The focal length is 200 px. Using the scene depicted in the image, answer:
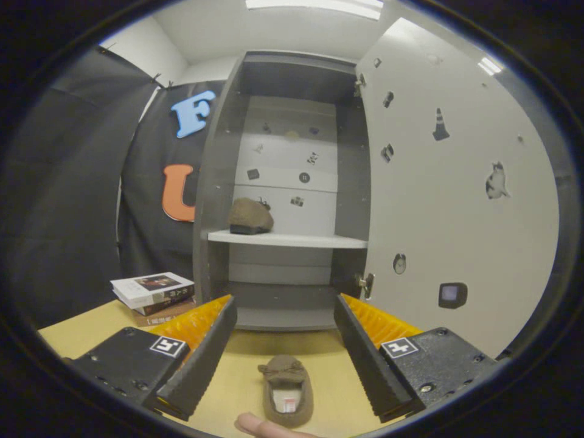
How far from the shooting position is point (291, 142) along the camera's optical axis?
673 mm

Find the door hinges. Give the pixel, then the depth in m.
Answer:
(365, 285), 0.382 m

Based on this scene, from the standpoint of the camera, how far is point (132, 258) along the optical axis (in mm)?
742

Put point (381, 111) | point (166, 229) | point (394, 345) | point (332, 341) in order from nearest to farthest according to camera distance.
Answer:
point (394, 345) → point (381, 111) → point (332, 341) → point (166, 229)

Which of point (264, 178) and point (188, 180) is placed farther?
point (188, 180)

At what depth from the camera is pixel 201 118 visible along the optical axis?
862 millimetres

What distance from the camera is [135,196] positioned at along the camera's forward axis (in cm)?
76.9

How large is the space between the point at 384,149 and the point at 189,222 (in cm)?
79.9

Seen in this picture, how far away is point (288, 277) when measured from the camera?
0.60 m

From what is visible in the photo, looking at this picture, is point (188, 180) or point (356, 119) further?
point (188, 180)

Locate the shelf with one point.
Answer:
(316, 241)

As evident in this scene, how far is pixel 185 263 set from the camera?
0.78 meters

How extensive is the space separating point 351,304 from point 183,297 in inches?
20.58

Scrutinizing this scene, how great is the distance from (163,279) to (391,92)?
80.6 cm

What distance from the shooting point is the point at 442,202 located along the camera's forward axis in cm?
21.5

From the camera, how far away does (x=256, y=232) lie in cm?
39.5

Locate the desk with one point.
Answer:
(84, 334)

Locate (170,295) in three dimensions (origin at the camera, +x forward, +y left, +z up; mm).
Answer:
(424, 326, -234)

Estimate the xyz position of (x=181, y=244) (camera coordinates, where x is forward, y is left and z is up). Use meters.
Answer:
(0.780, 0.487, -0.127)

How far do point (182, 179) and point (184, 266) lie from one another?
0.45 meters
